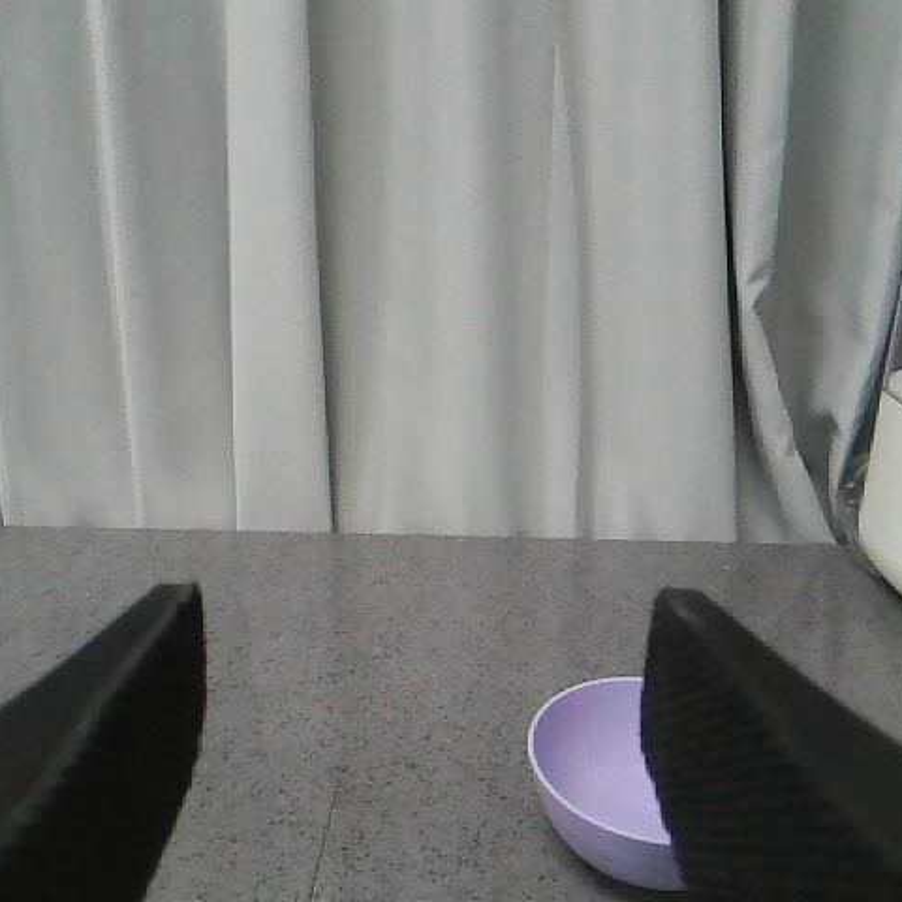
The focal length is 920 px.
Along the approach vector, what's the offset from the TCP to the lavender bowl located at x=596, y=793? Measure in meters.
0.307
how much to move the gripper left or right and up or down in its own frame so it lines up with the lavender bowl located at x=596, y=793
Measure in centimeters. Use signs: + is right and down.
[9.6, 31.0]
